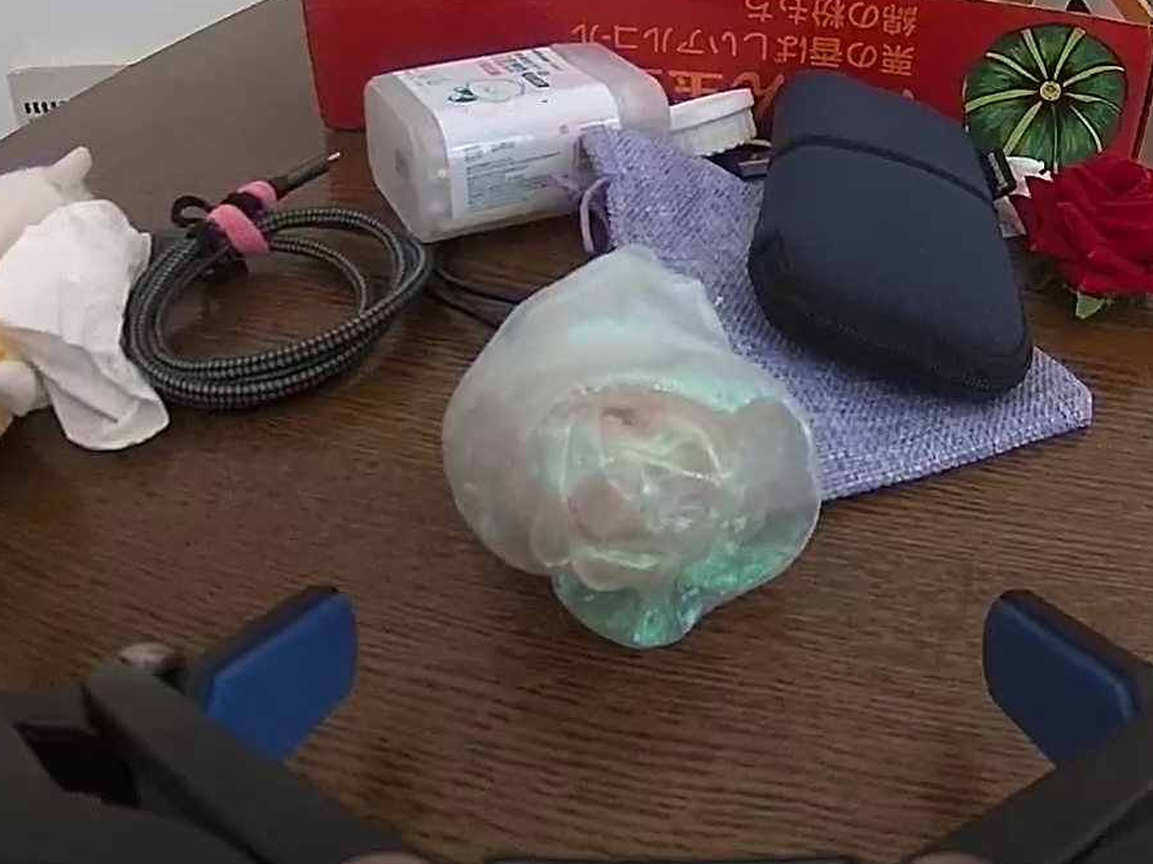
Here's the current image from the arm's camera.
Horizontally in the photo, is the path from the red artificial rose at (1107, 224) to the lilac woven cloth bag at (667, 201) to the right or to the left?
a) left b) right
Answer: a
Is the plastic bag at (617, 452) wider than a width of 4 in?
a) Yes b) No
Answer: b
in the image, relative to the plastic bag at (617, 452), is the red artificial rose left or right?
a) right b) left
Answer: a
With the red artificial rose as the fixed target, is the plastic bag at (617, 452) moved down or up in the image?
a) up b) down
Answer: a
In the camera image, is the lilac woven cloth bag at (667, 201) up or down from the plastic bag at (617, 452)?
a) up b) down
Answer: a
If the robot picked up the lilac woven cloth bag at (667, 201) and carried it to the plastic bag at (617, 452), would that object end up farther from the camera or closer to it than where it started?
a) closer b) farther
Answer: a
